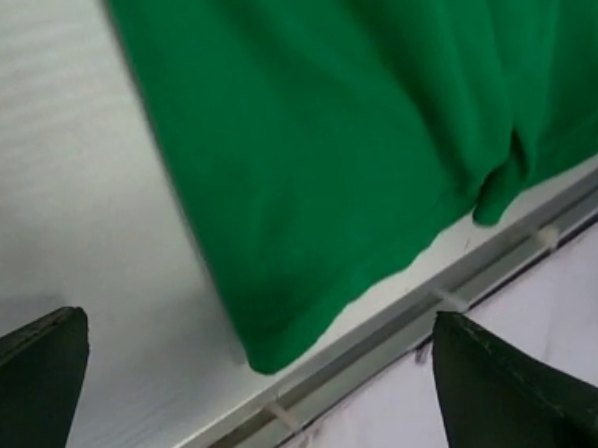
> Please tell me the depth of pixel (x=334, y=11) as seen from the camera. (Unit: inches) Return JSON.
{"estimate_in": 6.5}
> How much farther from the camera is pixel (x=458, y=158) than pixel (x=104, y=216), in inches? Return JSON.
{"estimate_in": 2.2}
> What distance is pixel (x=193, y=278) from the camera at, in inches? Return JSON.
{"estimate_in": 7.0}
